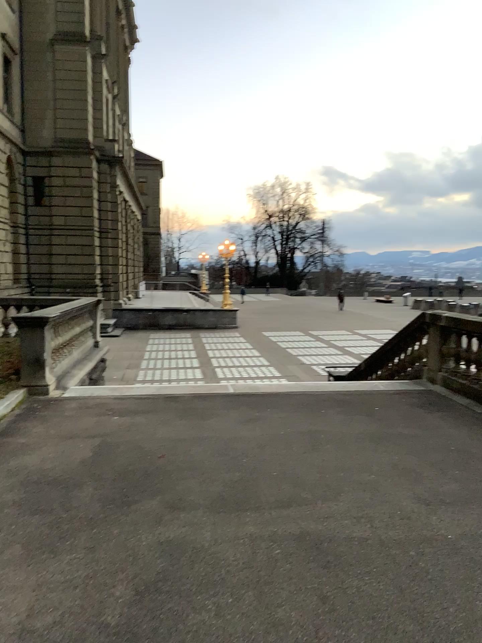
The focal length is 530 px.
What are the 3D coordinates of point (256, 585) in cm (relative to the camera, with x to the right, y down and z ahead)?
(8, 142, 280)

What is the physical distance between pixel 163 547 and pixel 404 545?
1457 mm

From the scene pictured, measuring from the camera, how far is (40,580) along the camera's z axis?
2801 mm

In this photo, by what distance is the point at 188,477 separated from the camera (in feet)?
14.0

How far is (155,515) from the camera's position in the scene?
3590 mm

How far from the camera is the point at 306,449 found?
495 cm

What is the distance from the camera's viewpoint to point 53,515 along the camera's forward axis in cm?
356

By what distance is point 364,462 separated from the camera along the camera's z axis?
4637 mm

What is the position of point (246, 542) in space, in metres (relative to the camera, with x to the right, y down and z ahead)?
(0.04, 1.39, 3.24)

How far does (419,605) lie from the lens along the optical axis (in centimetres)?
266

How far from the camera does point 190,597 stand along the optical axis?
2.68 metres

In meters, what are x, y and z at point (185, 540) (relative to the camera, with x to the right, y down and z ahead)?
(-0.33, 1.38, 3.26)

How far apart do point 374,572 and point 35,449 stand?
3191mm

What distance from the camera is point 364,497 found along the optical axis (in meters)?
3.92
